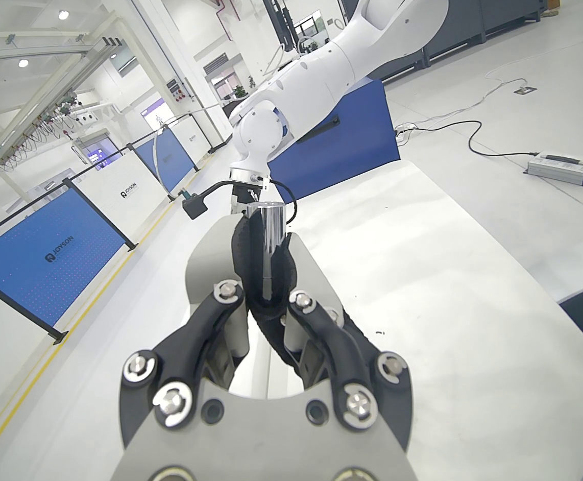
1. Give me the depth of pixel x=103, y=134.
Approximately 202.0 inches.
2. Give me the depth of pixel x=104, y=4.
Approximately 152.4 inches.
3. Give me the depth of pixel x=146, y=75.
Approximately 201.9 inches.
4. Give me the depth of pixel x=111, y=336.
Approximately 71.5 inches.
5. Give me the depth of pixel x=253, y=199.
Approximately 18.2 inches.
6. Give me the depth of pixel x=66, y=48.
Approximately 155.4 inches.
